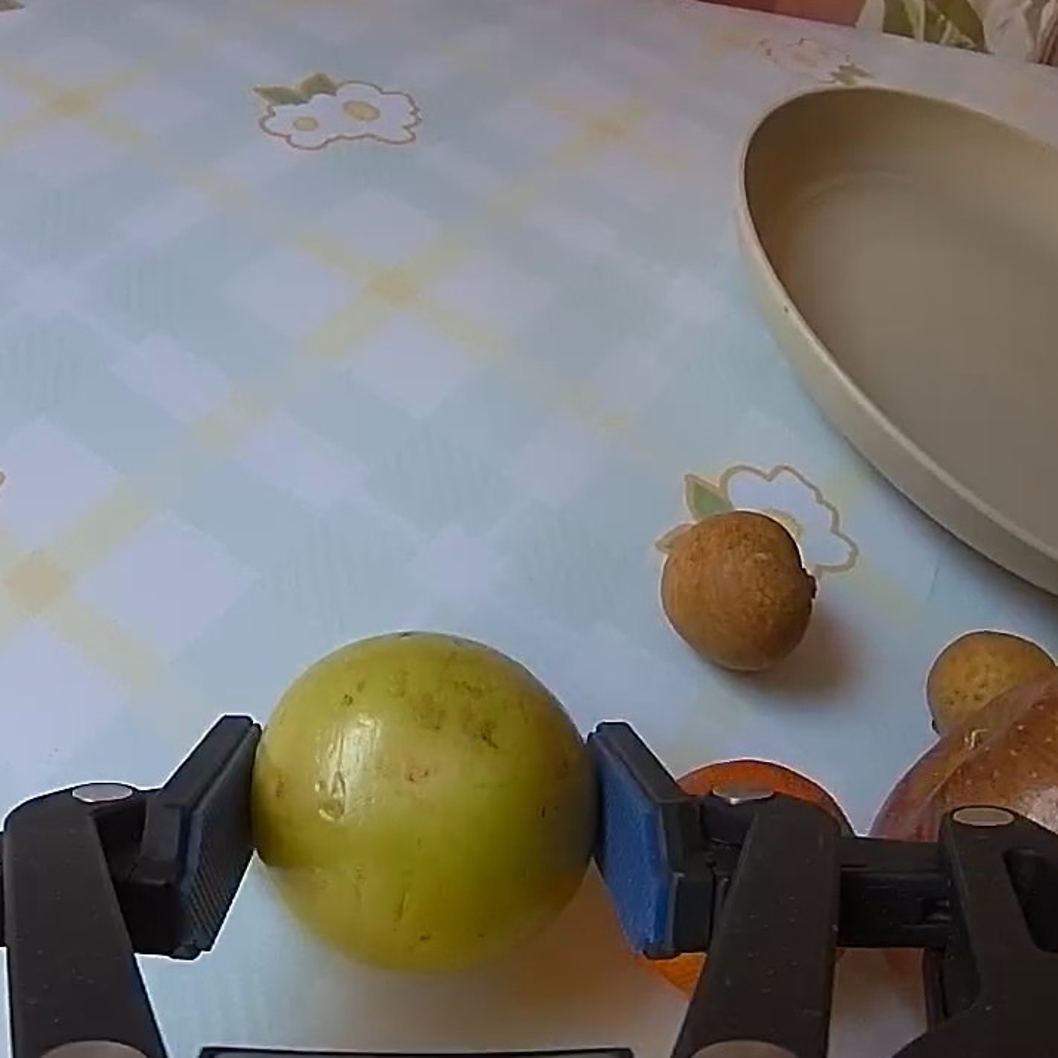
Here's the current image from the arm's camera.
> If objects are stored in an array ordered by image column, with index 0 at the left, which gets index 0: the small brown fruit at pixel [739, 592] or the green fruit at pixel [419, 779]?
The green fruit.
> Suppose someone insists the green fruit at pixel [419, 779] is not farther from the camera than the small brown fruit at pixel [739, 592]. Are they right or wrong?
Right.
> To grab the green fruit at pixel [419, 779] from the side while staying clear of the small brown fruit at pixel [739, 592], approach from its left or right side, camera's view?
Left.
